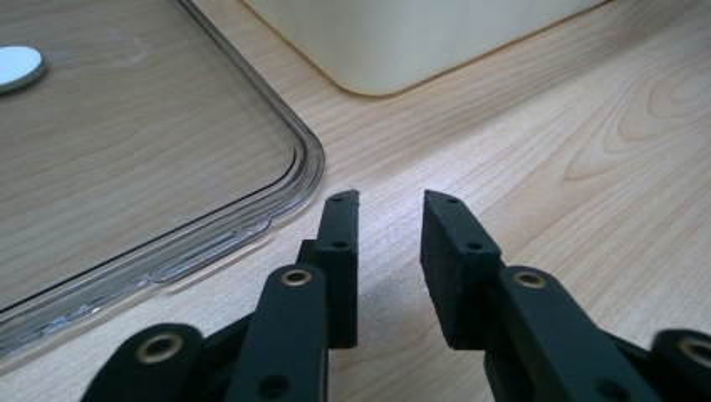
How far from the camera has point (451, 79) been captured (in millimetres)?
195

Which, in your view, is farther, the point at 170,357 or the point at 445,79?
the point at 445,79

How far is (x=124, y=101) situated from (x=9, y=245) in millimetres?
80

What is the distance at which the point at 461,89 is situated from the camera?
7.49 inches

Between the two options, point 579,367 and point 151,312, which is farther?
point 151,312

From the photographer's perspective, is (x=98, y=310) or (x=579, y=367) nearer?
(x=579, y=367)

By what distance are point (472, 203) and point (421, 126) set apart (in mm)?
47

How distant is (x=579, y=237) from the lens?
0.14m

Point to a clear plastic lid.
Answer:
(126, 168)

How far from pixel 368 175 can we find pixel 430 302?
0.06 metres

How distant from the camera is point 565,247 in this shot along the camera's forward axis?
134 mm

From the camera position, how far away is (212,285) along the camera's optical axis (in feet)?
0.39

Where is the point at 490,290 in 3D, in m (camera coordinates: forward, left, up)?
(0.072, -0.027, -0.018)

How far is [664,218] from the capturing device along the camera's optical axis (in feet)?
0.47

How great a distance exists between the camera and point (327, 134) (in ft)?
0.54

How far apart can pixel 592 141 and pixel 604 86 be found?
2.03 inches

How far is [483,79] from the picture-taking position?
197mm

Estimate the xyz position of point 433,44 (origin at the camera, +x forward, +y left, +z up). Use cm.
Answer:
(17.1, -3.6, 7.4)
